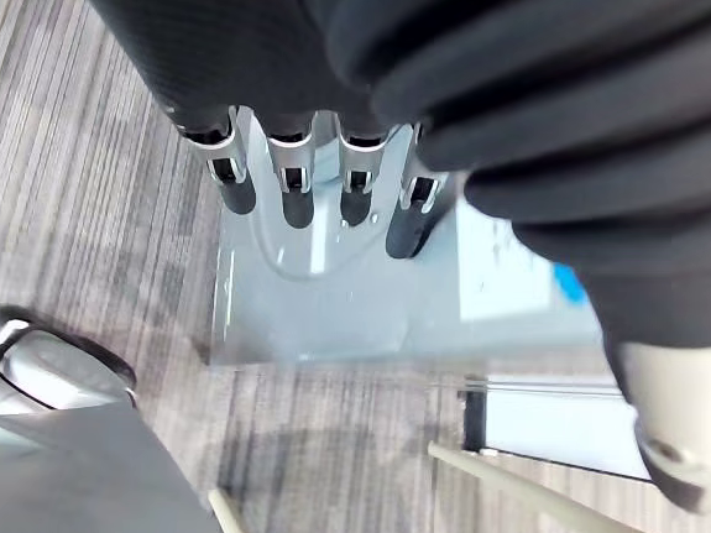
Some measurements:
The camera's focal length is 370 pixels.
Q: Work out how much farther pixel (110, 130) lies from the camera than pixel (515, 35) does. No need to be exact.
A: 53 cm
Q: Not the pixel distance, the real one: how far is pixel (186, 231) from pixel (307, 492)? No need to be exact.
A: 48 cm
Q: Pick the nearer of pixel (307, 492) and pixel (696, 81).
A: Pixel (696, 81)
